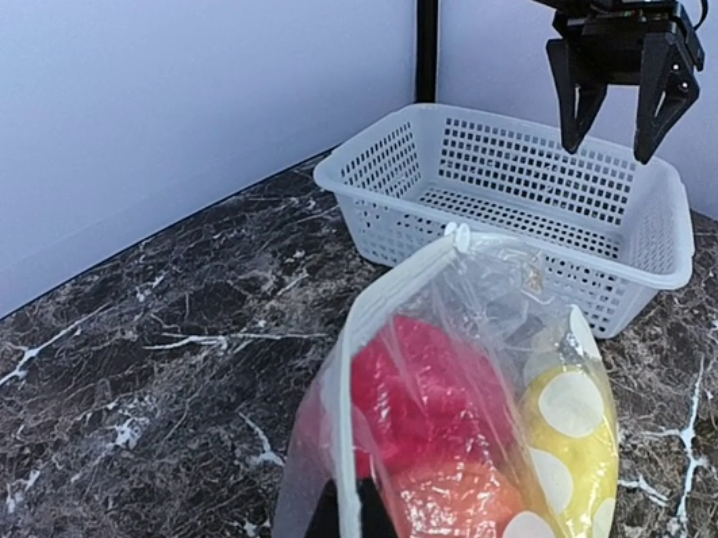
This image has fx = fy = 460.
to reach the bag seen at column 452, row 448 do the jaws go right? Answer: Yep
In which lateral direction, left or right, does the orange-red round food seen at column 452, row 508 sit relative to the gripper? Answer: The answer is right.
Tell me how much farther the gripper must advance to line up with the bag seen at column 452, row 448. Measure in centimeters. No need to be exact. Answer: Looks like 4 cm.
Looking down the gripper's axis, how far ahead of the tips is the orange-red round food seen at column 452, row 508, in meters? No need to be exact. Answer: Something like 0.02 m.
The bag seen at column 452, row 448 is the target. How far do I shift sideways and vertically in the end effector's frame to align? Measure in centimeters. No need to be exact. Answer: It's 4 cm right and 3 cm down.
